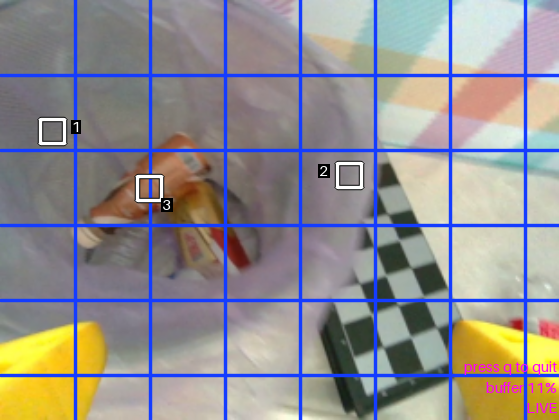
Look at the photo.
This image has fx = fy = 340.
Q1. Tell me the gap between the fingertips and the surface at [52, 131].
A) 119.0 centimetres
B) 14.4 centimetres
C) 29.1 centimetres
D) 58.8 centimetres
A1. C

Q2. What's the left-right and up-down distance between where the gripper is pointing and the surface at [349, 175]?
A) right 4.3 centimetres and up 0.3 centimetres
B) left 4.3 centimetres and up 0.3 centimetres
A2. A

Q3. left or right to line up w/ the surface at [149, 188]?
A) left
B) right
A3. A

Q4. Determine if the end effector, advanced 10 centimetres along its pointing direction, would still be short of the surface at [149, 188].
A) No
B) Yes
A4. B

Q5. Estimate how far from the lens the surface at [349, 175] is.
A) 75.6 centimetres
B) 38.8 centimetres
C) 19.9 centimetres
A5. C

